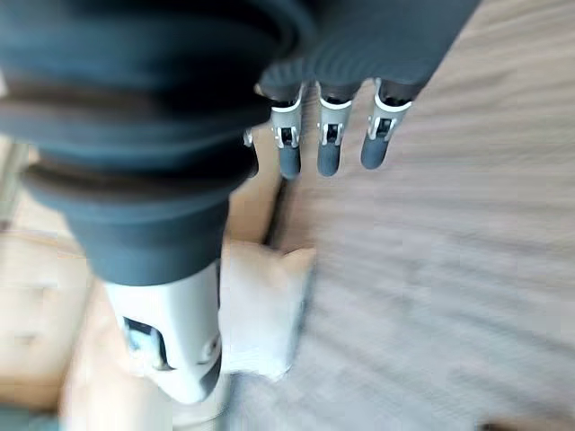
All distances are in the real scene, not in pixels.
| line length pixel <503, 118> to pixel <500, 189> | 14.8 cm |
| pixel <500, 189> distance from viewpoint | 55.8 cm |
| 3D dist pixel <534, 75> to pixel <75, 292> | 148.3 cm |
